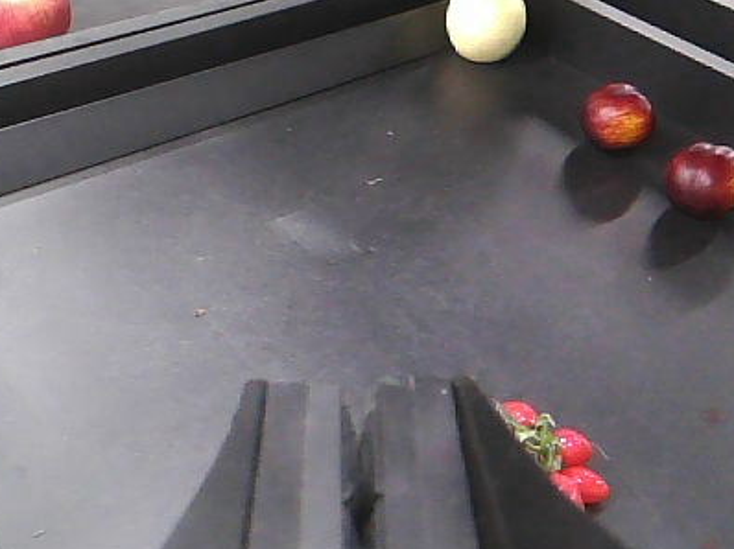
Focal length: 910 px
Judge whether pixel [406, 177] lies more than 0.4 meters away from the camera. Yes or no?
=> yes
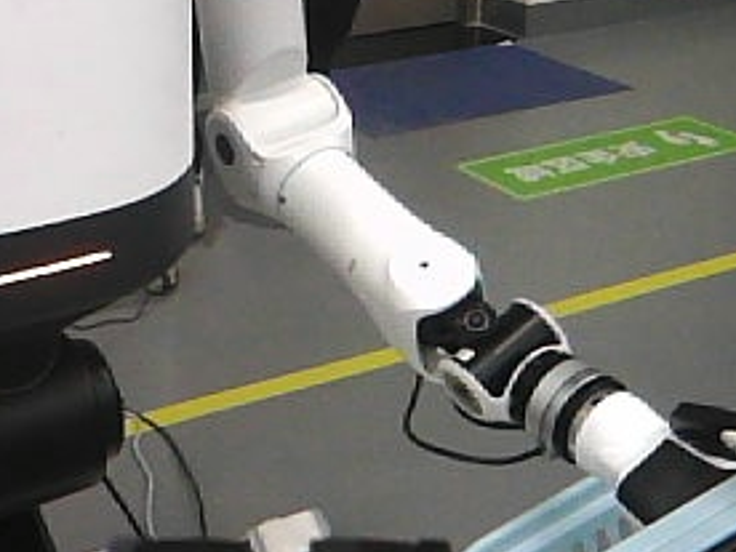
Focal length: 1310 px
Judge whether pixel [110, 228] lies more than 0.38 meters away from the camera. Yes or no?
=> yes
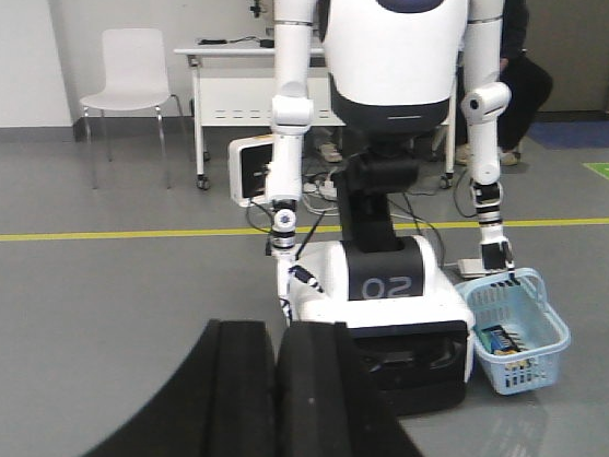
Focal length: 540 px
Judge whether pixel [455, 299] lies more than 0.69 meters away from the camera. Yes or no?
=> yes
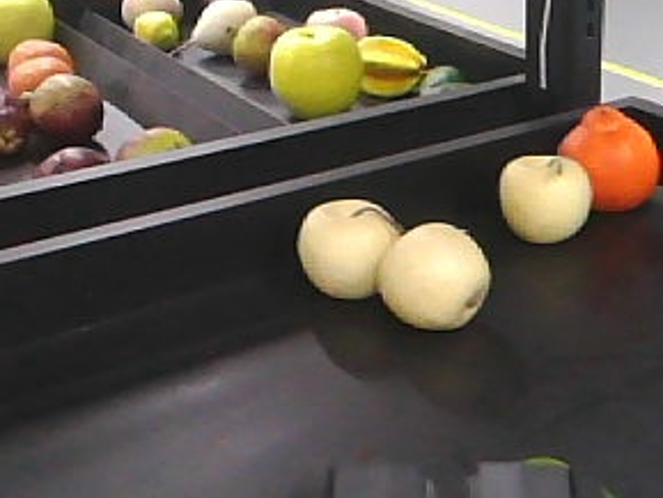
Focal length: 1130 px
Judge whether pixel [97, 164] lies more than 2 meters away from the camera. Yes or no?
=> no
